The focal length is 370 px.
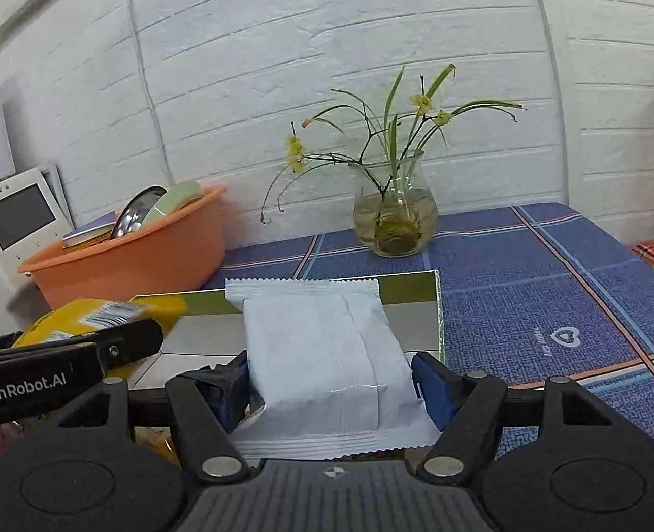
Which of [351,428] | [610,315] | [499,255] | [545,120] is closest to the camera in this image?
[351,428]

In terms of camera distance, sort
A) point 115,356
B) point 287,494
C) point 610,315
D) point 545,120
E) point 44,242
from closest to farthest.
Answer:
point 287,494 → point 115,356 → point 610,315 → point 545,120 → point 44,242

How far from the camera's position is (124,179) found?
650 millimetres

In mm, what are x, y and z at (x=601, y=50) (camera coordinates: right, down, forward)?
(438, -346, 412)

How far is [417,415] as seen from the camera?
0.114 metres

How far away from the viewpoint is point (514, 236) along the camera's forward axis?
0.449 meters

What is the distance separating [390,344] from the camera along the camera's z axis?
13.0cm

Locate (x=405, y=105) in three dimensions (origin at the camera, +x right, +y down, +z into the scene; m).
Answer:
(0.116, -0.238, 0.520)

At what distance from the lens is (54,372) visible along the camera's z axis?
0.347 ft

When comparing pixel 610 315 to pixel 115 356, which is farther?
pixel 610 315

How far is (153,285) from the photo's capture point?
42.9 cm

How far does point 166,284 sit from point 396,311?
11.90 inches

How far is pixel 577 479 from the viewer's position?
0.044 meters

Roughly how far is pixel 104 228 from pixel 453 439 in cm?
59.0

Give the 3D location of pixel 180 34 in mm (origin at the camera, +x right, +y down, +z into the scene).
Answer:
(-251, -391, 521)

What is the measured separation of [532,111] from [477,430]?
0.575m

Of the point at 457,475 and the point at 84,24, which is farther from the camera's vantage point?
the point at 84,24

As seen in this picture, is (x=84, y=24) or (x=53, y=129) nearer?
(x=84, y=24)

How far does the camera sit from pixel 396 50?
489 mm

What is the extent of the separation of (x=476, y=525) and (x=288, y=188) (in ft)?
1.951

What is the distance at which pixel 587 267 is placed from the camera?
1.087 feet

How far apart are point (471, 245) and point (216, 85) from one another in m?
0.464

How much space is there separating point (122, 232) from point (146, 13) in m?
0.424
